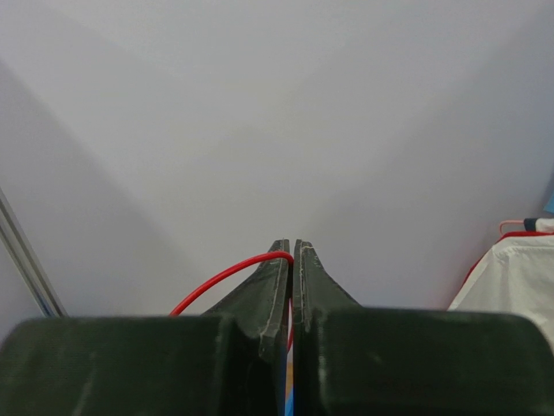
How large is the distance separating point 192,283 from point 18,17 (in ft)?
1.75

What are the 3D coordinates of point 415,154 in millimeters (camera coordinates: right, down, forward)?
(201, -77, 530)

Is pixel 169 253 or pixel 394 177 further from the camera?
pixel 169 253

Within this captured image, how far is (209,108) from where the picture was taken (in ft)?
1.88

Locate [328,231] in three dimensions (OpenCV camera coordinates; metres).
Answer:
(0.087, 0.040, 0.629)

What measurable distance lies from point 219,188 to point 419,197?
32.7 centimetres

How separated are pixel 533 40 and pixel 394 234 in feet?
1.05

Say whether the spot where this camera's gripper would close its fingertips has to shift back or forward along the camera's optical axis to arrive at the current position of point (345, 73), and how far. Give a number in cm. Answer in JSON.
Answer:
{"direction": "forward", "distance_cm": 35.2}

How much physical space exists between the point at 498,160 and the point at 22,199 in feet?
2.84

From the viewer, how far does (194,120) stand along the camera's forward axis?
588mm

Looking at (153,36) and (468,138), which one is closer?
(468,138)

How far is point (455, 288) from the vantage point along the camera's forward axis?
621 mm

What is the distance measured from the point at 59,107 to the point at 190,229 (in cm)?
30.1

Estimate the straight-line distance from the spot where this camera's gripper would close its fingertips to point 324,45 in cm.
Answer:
41.8

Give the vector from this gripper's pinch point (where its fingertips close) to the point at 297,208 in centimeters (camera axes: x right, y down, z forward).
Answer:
(3.0, -1.5, 47.2)

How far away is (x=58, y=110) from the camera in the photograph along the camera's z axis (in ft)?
2.10

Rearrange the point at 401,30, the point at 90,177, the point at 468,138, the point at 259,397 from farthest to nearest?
1. the point at 90,177
2. the point at 468,138
3. the point at 401,30
4. the point at 259,397

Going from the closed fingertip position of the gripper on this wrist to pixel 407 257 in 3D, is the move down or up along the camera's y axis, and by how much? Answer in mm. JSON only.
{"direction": "down", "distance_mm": 67}

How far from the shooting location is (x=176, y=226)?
27.66 inches

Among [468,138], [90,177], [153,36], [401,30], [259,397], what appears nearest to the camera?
[259,397]

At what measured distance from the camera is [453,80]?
1.550 ft

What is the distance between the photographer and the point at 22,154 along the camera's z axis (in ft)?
2.31

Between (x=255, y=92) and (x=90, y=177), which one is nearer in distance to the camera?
(x=255, y=92)

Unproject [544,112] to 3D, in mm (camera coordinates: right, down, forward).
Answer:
(346, -123, 463)

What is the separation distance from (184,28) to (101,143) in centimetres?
25.5

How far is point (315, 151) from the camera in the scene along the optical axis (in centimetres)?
56.5

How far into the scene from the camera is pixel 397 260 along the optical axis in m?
0.62
